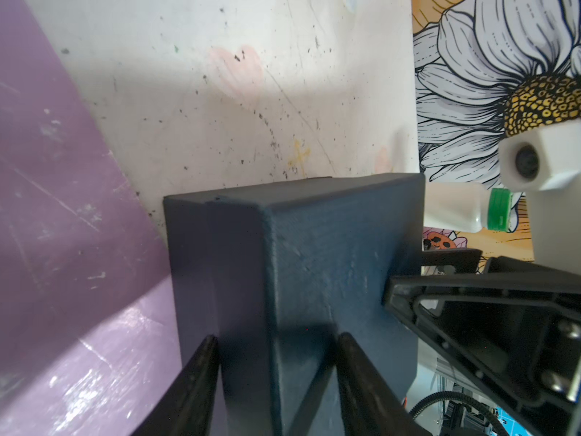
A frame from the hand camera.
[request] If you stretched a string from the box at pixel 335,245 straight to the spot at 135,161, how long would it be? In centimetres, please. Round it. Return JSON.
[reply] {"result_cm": 9}
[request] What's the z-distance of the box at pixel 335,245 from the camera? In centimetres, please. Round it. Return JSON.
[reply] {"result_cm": 9}
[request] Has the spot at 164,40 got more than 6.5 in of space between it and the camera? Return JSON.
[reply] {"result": false}
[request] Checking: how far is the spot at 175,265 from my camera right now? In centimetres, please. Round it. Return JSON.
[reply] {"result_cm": 11}
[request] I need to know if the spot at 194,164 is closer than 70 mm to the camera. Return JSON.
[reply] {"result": false}
